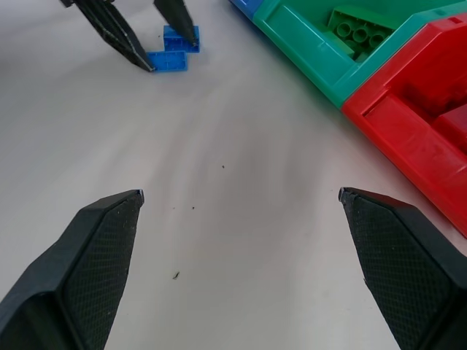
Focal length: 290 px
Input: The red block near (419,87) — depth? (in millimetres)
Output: 179 millimetres
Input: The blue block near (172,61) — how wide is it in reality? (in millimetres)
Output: 15 millimetres
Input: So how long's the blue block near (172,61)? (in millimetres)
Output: 29 millimetres
